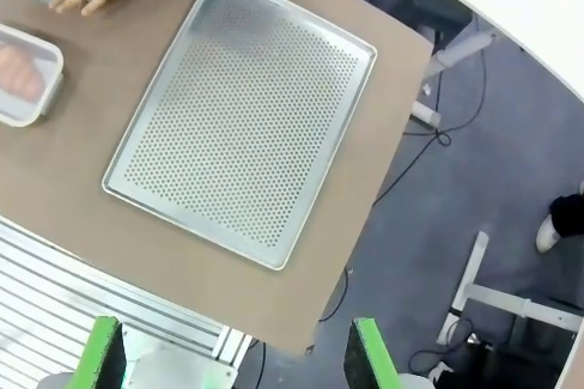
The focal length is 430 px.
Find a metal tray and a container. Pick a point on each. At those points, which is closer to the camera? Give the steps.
Metal tray: at (227, 146), depth ≈ 66.0 cm
Container: at (4, 71), depth ≈ 58.6 cm
Depths: 58.6 < 66.0
Closer: container
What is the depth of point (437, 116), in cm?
160.8
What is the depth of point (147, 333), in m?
0.78
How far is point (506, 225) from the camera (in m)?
1.68
